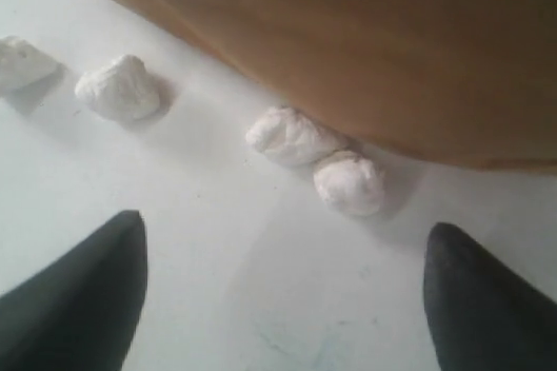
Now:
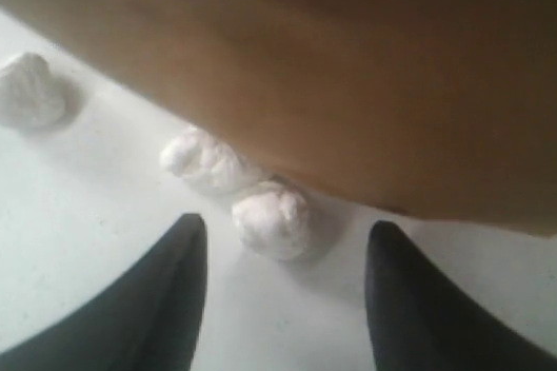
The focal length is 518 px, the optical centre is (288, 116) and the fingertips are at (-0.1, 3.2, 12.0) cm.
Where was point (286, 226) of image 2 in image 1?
[367, 184]
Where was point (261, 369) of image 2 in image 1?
[350, 311]
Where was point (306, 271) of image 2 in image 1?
[384, 223]
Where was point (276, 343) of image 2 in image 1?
[361, 288]
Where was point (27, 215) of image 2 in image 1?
[134, 193]
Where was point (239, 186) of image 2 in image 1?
[318, 156]
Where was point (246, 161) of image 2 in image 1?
[325, 133]
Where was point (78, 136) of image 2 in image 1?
[172, 124]
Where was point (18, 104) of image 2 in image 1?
[123, 99]
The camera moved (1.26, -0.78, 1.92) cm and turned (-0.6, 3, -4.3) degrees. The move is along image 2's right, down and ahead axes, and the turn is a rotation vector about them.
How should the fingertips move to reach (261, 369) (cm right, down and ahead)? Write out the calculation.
In image 1: (350, 311)
Lens distortion: small
Corrected for the turn = (350, 311) rotated by (0.6, -3, 4.3) degrees = (308, 307)
Parallax in y = 307 - 369 = -62 px
Pixels from centre = 307 - 116 = 191 px
Depth = (focal length · move down - pixels from centre · move ahead) / parallax = (518 · (-0.78) - 191 · 1.92) / (-62) = (-404.04 - 366.72) / (-62) = -770.76 / (-62) = 12.4 cm
Right of the camera = (x - centre x) · depth / focal length = (261 - 288) · 12.4 / 518 = -0.6 cm
Down from the camera = (y - centre y) · depth / focal length = (369 - 116) · 12.4 / 518 = 6.1 cm
From the fingertips = (right, down, depth) - fingertips = (-0.6, 6.1, 12.4) - (-0.1, 3.2, 12.0) = (-0.5, 2.9, 0.4) cm
Between the fingers? no
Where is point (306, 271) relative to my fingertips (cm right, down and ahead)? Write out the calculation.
In image 1: (384, 223)
Lens distortion: small
Corrected for the turn = (384, 223) rotated by (0.6, -3, 4.3) degrees = (348, 222)
Parallax in y = 222 - 271 = -49 px
Pixels from centre = 222 - 116 = 106 px
Depth = (focal length · move down - pixels from centre · move ahead) / parallax = (518 · (-0.78) - 106 · 1.92) / (-49) = (-404.04 - 203.52) / (-49) = -607.56 / (-49) = 12.4 cm
Right of the camera = (x - centre x) · depth / focal length = (306 - 288) · 12.4 / 518 = 0.4 cm
Down from the camera = (y - centre y) · depth / focal length = (271 - 116) · 12.4 / 518 = 3.7 cm
From the fingertips = (right, down, depth) - fingertips = (0.4, 3.7, 12.4) - (-0.1, 3.2, 12.0) = (0.5, 0.5, 0.4) cm
Between the fingers? yes
